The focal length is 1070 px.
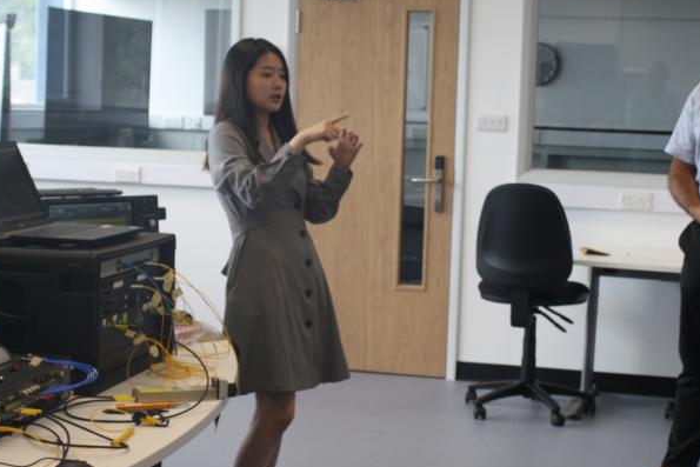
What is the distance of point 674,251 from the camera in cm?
518

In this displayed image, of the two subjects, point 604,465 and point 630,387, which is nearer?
point 604,465

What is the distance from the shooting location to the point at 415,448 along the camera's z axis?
169 inches

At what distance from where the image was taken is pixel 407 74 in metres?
5.60

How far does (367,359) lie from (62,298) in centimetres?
369

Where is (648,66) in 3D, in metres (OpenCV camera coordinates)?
(1.54, -0.86, 5.45)

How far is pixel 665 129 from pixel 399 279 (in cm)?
158

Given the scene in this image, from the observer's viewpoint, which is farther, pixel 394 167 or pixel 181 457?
pixel 394 167

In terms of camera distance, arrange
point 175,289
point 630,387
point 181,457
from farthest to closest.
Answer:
point 630,387 > point 181,457 > point 175,289

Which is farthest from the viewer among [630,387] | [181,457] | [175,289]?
[630,387]

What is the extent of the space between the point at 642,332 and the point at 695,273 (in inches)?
76.5

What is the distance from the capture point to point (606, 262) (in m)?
4.79

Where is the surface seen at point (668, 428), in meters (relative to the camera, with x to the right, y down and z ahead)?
(1.43, 0.88, 4.73)

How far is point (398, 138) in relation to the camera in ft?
18.4

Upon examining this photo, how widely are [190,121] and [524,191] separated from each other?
2.21 meters

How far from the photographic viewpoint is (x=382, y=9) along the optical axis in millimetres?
5597

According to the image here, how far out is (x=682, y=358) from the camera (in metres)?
3.54

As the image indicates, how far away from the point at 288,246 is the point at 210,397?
2.60ft

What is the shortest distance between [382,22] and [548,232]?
1601mm

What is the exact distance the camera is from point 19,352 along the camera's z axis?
215cm

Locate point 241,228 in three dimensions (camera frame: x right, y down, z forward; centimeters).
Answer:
(-30, -1, 294)

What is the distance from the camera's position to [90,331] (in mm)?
2126

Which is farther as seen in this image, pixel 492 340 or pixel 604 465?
pixel 492 340
